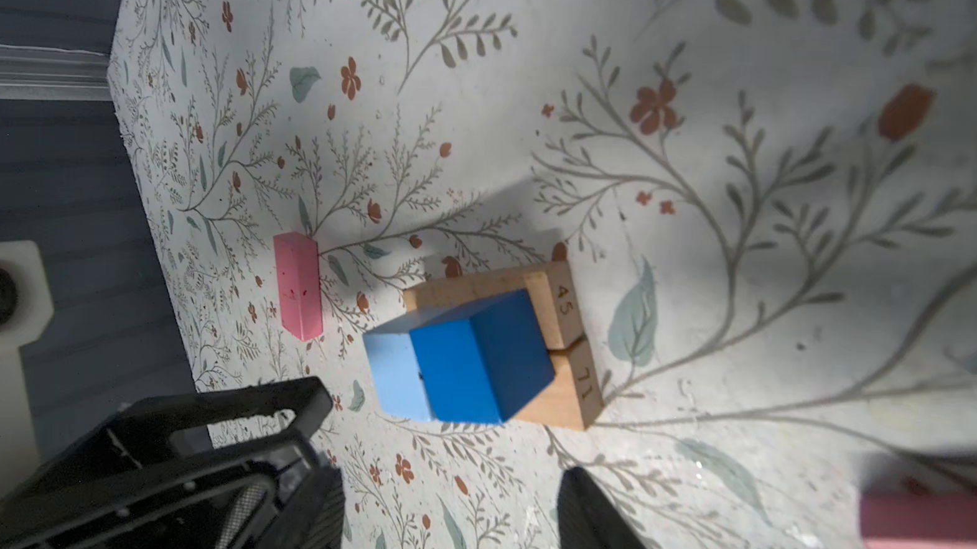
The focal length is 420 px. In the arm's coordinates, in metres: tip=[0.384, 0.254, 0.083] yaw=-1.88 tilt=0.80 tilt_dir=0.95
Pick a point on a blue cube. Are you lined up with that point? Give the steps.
Blue cube: pixel (458, 362)
Spot straight below the gripper: (573, 385)
Error right in the image ≈ -0.022 m
Error up in the image ≈ 0.012 m
Image right, in the arm's axes = (cos(yaw), sin(yaw)) = (cos(-1.88), sin(-1.88)) = (-0.304, -0.953)
Image up, in the arm's axes = (-sin(yaw), cos(yaw)) = (0.953, -0.304)
Move = error right × image right + error up × image up = -0.022 × (-0.304, -0.953) + 0.012 × (0.953, -0.304) = (0.018, 0.017) m
Goal = tip + move = (0.384, 0.254) + (0.018, 0.017) = (0.402, 0.271) m
Length of the move = √(0.018² + 0.017²) = 0.025 m
Lined up (within 0.02 m)? 0.025 ≥ 0.02, so no
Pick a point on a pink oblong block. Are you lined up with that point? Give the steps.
Pink oblong block: pixel (296, 253)
Spot straight below the gripper: (573, 385)
Error right in the image ≈ -0.181 m
Error up in the image ≈ 0.010 m
Image right, in the arm's axes = (cos(yaw), sin(yaw)) = (cos(-1.88), sin(-1.88)) = (-0.304, -0.953)
Image up, in the arm's axes = (-sin(yaw), cos(yaw)) = (0.953, -0.304)
Move = error right × image right + error up × image up = -0.181 × (-0.304, -0.953) + 0.010 × (0.953, -0.304) = (0.065, 0.169) m
Goal = tip + move = (0.384, 0.254) + (0.065, 0.169) = (0.449, 0.423) m
Length of the move = √(0.065² + 0.169²) = 0.181 m
Lined up (within 0.02 m)? 0.181 ≥ 0.02, so no
